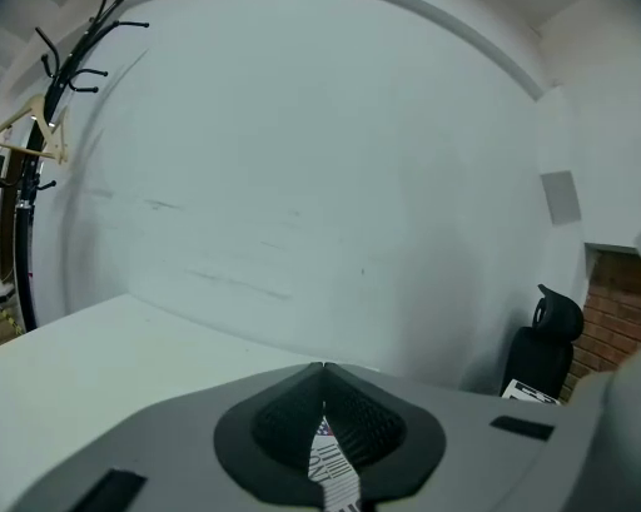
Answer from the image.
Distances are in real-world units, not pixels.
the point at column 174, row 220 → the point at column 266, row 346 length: 0.408 m
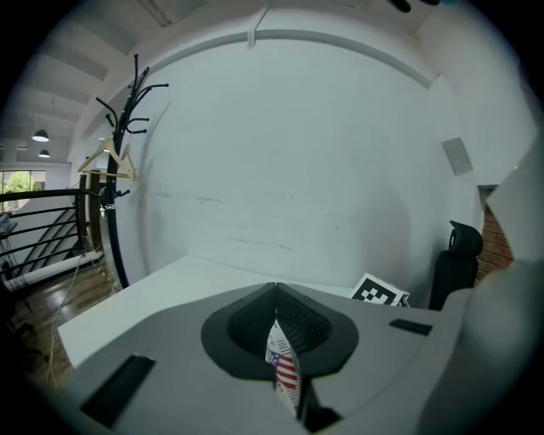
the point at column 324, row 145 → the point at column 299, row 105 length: 0.212 m
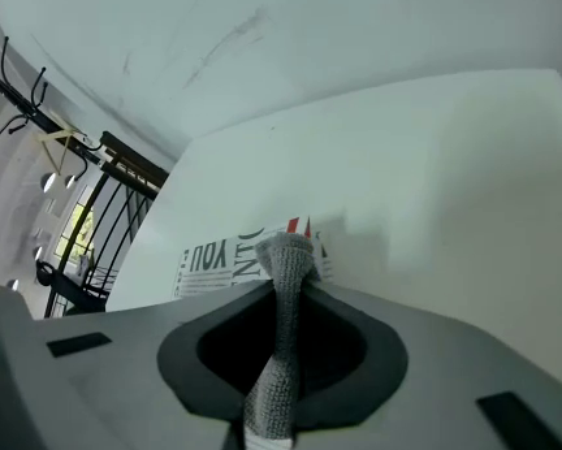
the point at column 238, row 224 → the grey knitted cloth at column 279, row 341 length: 0.157 m
